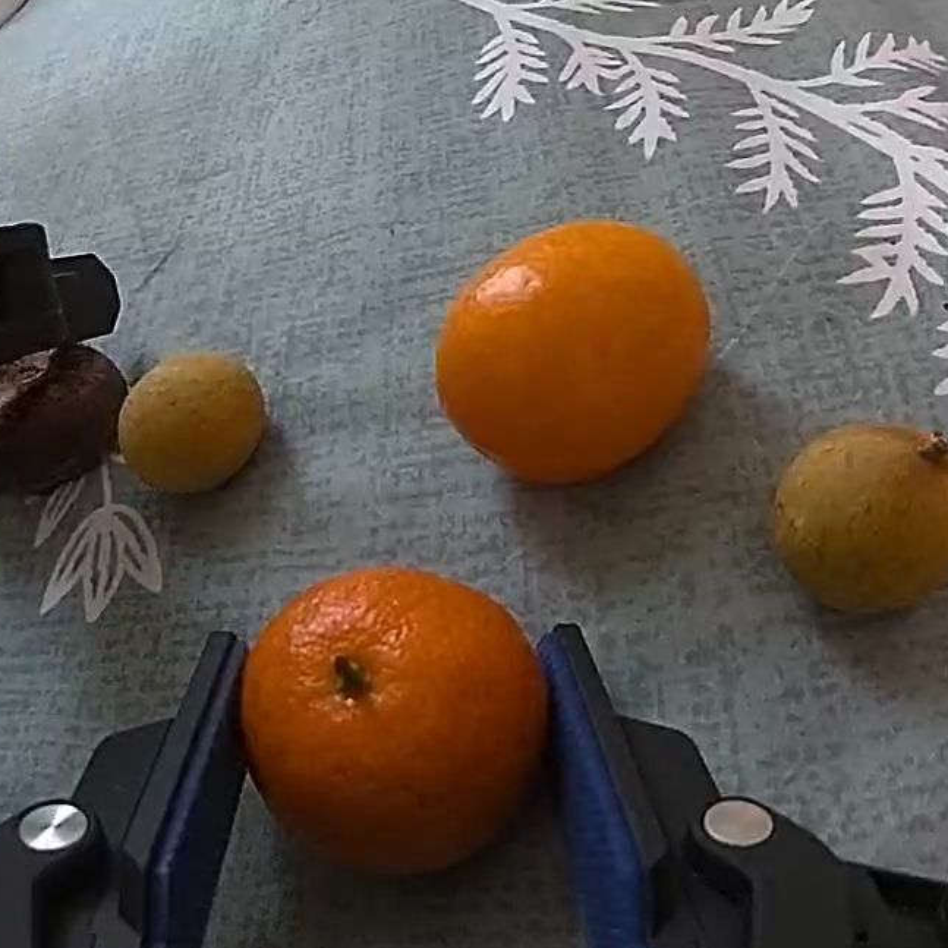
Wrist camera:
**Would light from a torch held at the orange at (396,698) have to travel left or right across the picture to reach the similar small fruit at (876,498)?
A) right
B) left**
A

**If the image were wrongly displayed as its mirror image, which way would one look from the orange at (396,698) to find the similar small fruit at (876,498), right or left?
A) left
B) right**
A

